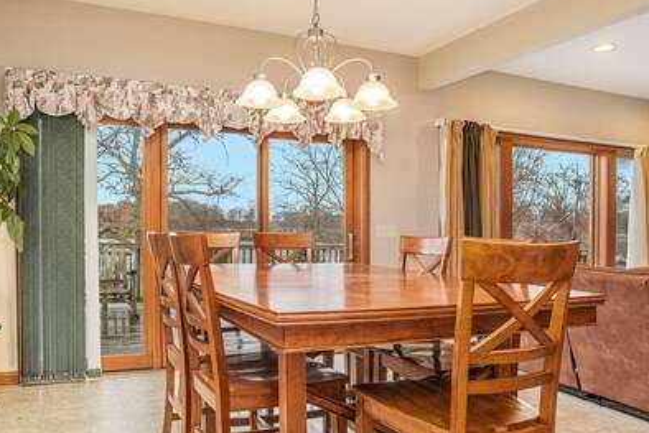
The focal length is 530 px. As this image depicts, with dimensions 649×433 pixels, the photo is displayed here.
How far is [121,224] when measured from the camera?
4.02 metres

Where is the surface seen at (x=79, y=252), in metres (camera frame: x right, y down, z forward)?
(-1.76, 0.26, 3.70)

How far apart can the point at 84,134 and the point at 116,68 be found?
1.84 feet

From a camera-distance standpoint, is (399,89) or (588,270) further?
(399,89)

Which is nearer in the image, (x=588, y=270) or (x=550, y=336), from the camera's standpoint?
(x=550, y=336)

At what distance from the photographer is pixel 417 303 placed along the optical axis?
156 cm

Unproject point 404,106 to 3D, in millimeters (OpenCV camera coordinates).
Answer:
(728, -1018, 5112)

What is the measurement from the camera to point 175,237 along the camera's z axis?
1676 millimetres

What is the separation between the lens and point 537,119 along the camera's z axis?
232 inches

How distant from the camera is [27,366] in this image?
3510 millimetres

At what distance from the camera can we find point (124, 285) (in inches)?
160

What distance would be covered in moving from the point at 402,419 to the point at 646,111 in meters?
6.74

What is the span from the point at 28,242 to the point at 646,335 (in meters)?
3.81

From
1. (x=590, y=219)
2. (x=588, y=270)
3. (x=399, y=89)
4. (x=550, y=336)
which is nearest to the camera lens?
(x=550, y=336)

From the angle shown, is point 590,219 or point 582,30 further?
point 590,219

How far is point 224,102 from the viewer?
419cm

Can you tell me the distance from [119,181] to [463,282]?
335 centimetres

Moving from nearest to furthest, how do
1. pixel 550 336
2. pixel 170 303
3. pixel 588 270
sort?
pixel 550 336 < pixel 170 303 < pixel 588 270

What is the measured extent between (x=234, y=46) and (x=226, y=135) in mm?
710

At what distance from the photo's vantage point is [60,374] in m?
3.59

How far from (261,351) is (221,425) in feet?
2.05

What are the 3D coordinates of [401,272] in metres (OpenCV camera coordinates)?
(0.39, 0.29, 2.78)

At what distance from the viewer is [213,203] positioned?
14.2ft
